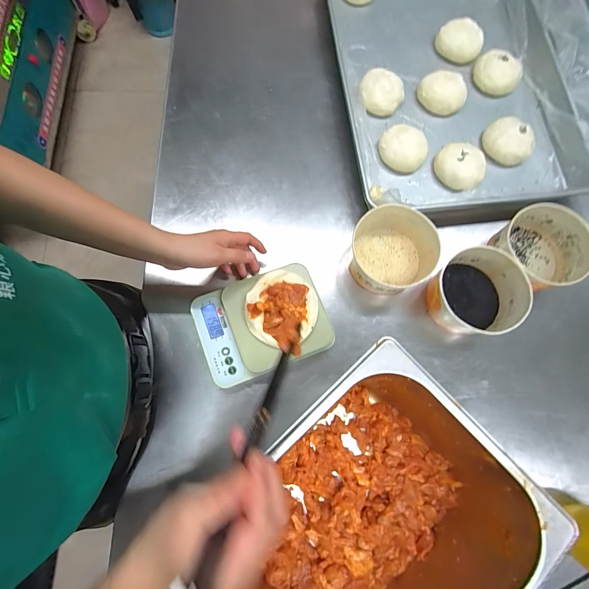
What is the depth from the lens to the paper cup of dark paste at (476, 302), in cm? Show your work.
Opposite edges: (425, 290), (532, 290)
Real size across the view ≈ 16.7 cm
Size in the image = 532 - 425 = 107 px
Focal length ≈ 310 px
Distance from the camera = focal length × real size / size in the image = 310 × 16.7 / 107 = 48.4 cm
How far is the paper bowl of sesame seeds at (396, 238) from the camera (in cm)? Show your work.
Opposite edges: (350, 249), (441, 249)
Real size across the view ≈ 14.4 cm
Size in the image = 441 - 350 = 91 px
Distance from the camera = focal length × real size / size in the image = 310 × 14.4 / 91 = 49.1 cm
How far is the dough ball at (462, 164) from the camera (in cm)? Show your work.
Opposite edges: (432, 167), (486, 167)
Real size across the view ≈ 9.6 cm
Size in the image = 486 - 432 = 54 px
Distance from the camera = focal length × real size / size in the image = 310 × 9.6 / 54 = 55.1 cm
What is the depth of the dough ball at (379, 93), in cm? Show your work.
Opposite edges: (381, 67), (381, 118)
Real size across the view ≈ 9.5 cm
Size in the image = 118 - 67 = 51 px
Distance from the camera = focal length × real size / size in the image = 310 × 9.5 / 51 = 57.7 cm
